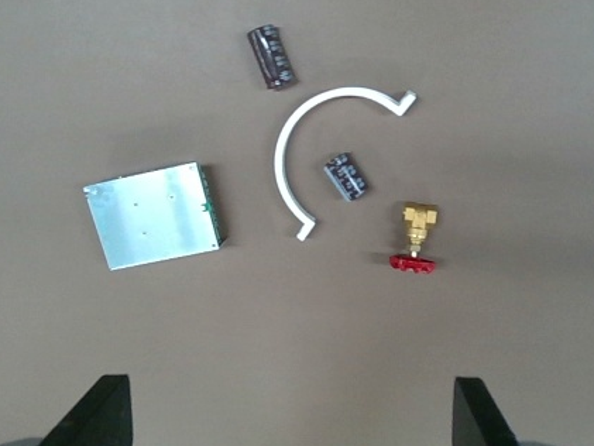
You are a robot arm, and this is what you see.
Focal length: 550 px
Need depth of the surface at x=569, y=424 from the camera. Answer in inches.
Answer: 25.9 inches
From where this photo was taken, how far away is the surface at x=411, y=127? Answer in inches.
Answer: 23.0 inches
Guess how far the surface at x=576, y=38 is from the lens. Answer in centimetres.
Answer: 54.2 centimetres
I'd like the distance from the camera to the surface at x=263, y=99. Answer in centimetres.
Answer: 59.5 centimetres
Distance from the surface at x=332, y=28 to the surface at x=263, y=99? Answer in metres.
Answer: 0.105 metres
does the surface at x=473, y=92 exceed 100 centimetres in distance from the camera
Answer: nope
